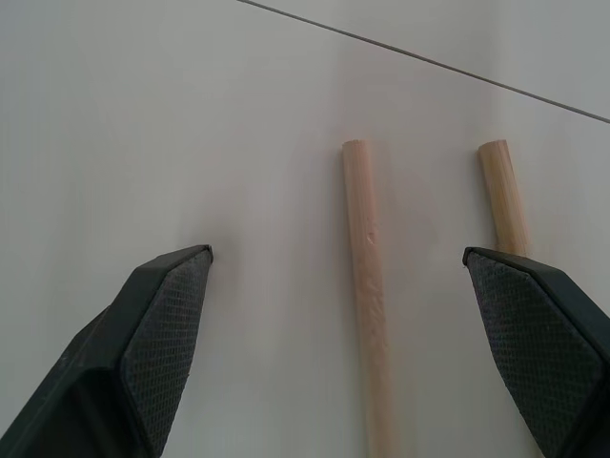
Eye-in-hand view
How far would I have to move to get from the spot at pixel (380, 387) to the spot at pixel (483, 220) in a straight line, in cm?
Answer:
6.0 cm.
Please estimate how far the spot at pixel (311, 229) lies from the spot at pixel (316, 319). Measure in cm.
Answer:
2.6 cm.
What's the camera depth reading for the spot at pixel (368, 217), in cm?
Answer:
11.1 cm.
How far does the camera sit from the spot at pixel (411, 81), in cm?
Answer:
12.4 cm.
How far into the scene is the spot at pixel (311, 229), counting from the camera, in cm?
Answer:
11.1 cm.
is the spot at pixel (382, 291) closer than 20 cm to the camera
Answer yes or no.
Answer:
Yes.
